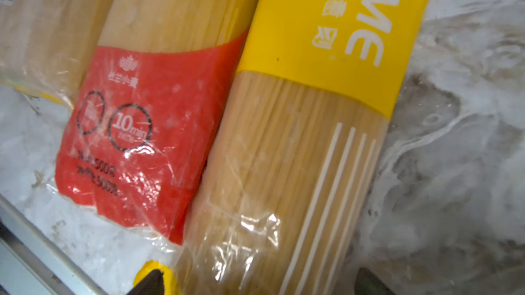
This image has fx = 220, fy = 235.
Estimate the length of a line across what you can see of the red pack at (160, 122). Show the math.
Physical size ≈ 7.2 cm
Edges: (79, 96), (213, 139)
Apparent size = √((213 − 79)² + (139 − 96)²) = 141 px
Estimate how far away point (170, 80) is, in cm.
10.0
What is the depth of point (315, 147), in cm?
8.8
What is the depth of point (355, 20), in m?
0.090
